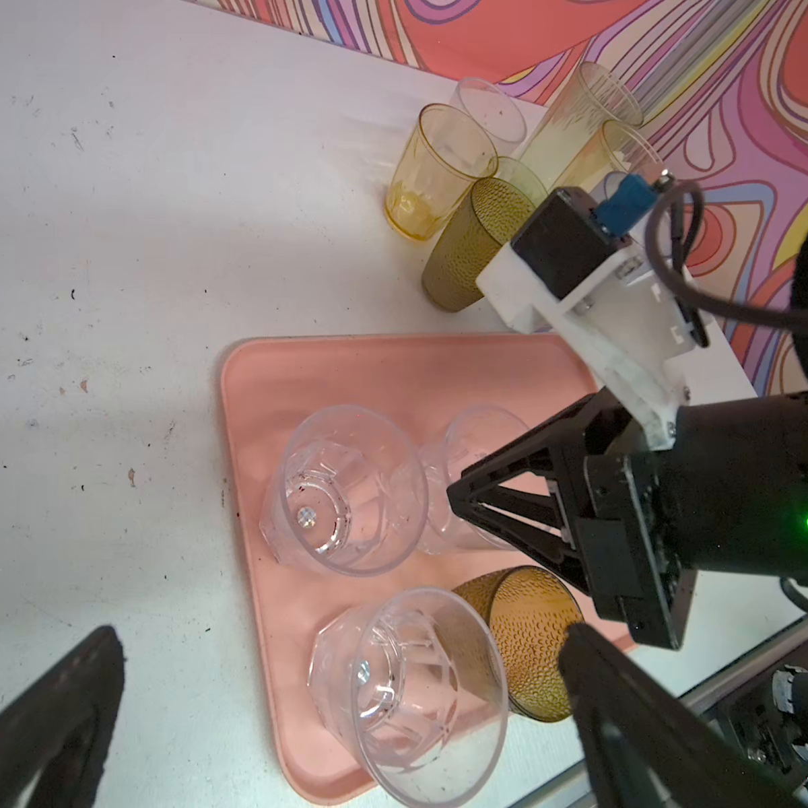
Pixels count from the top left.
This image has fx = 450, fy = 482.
Would pushing the dimpled olive-brown tumbler at (528, 610) toward the gripper mean moving it rightward in the camera's view? Answer: No
Taking x to grow rightward, would the offset dx = x_centre - x_object for the dimpled olive-brown tumbler at (528, 610) be positive or negative? Answer: Negative
